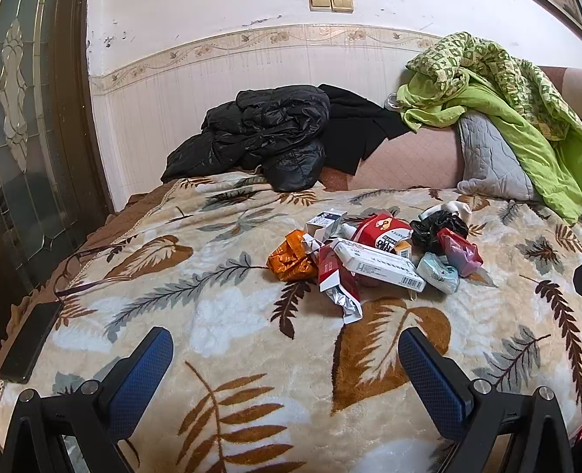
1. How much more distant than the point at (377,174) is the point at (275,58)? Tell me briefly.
Around 11.3 cm, I think.
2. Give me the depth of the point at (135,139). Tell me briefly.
95.7 cm, roughly.
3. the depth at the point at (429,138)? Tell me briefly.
I'd say 72.5 cm.
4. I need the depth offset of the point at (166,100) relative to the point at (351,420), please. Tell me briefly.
Close to 73.4 cm.
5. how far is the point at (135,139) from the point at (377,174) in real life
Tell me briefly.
Looks like 97.4 cm.
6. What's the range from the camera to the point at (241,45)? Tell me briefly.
I'd estimate 82.0 cm.
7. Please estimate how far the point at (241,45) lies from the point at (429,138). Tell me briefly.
Straight line: 76.0 cm.
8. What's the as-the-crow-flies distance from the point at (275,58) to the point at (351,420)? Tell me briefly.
Best guess: 107.2 cm.
